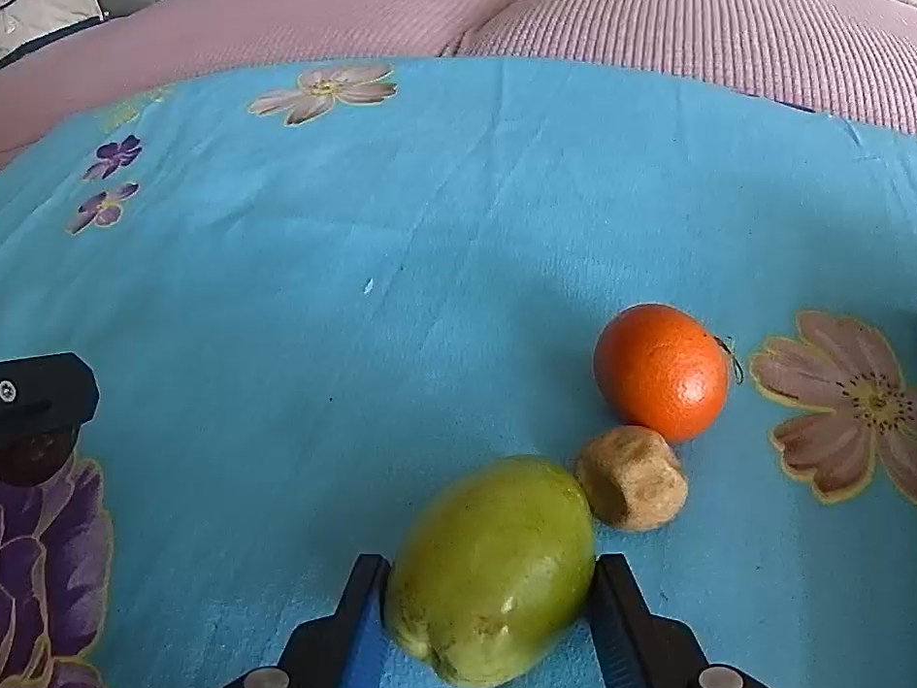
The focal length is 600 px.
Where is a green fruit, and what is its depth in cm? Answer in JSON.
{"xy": [496, 563], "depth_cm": 10.1}
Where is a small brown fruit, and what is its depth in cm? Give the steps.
Pixel: (631, 475)
Edge pixels: (607, 431), (656, 528)
Apparent size = sqrt((656 - 607)^2 + (528 - 431)^2) = 109 px
Real size ≈ 2.5 cm
Distance = focal length * real size / apparent size = 600 * 2.5 / 109 = 13.8 cm
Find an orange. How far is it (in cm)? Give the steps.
Pixel: (663, 370)
Edge pixels: (599, 339), (724, 402)
Apparent size = sqrt((724 - 599)^2 + (402 - 339)^2) = 140 px
Real size ≈ 3.4 cm
Distance = focal length * real size / apparent size = 600 * 3.4 / 140 = 14.6 cm
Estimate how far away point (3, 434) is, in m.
0.099
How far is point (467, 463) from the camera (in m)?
0.151
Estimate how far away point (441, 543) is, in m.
0.104
